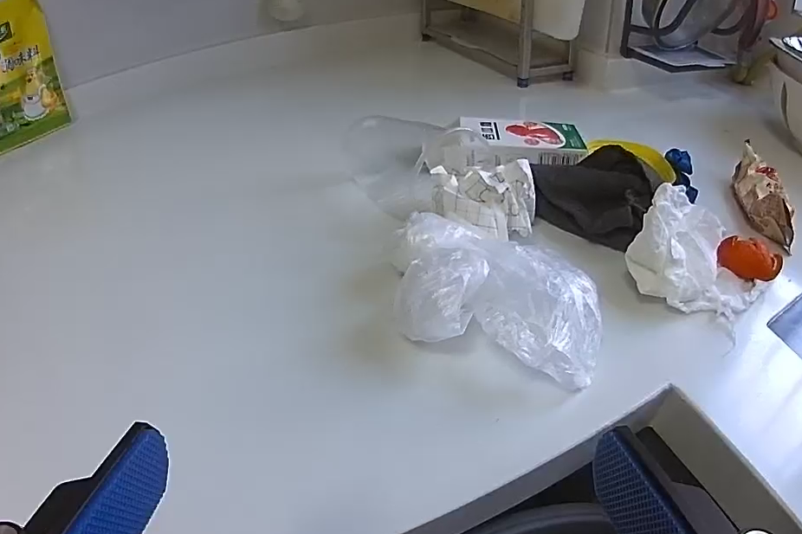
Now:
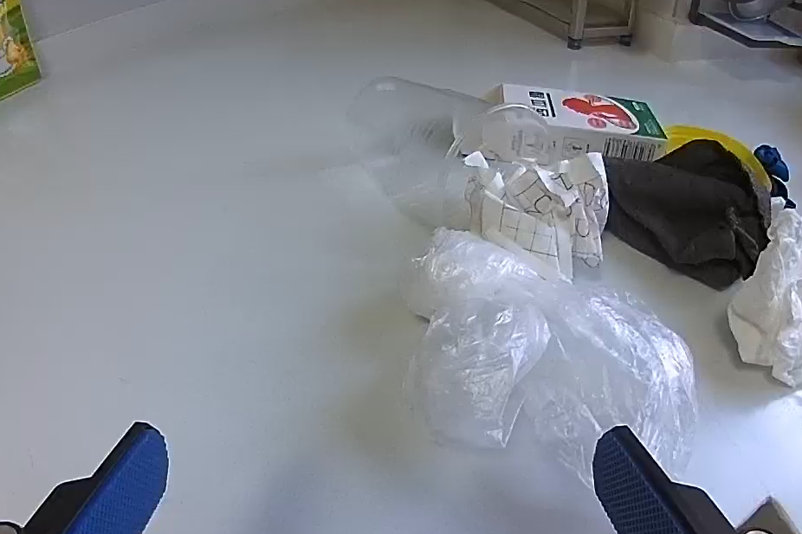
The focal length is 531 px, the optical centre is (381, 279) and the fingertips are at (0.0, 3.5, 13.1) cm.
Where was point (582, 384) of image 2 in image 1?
[513, 302]
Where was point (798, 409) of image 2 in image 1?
[694, 328]
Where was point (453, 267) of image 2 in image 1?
[423, 234]
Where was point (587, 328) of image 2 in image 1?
[515, 265]
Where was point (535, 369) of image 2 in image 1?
[479, 291]
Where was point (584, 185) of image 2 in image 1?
[515, 181]
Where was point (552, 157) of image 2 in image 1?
[494, 166]
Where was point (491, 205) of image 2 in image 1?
[448, 196]
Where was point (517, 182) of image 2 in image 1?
[466, 181]
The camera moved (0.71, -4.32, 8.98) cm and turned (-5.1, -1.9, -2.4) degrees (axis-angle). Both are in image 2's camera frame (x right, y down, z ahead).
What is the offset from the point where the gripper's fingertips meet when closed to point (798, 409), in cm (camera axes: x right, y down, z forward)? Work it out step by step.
Same point in image 1: (694, 328)
Lens distortion: too large to triangulate
Depth ~ 17.0 cm
Right of the camera ~ 17.8 cm
Down from the camera ~ 5.6 cm
From the fingertips = (right, down, depth) - fingertips = (17.8, 5.6, 17.0) - (0.0, 3.5, 13.1) = (17.8, 2.1, 3.9) cm
Would closing now pinch that exact spot? no
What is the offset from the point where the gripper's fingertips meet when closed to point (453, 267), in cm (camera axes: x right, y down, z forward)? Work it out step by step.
Same point in image 1: (423, 234)
Lens distortion: small
With the camera's turn undone = (423, 234) rotated by (5.1, 1.9, 2.4) degrees = (444, 188)
Shift in y = 188 - 267 = -79 px
Pixels from centre = 188 - 279 = -91 px
Depth = (focal length * move down - pixels from centre * move ahead) / shift = (531 * (-4.32) - (-91) * 8.98) / (-79) = (-2293.92 - (-817.18)) / (-79) = -1476.74 / (-79) = 18.7 cm
Right of the camera = (x - centre x) * depth / focal length = (453 - 381) * 18.7 / 531 = 2.5 cm
Down from the camera = (y - centre y) * depth / focal length = (267 - 279) * 18.7 / 531 = -0.4 cm
From the fingertips = (right, down, depth) - fingertips = (2.5, -0.4, 18.7) - (0.0, 3.5, 13.1) = (2.5, -3.9, 5.6) cm
Would closing now pinch that exact spot? no
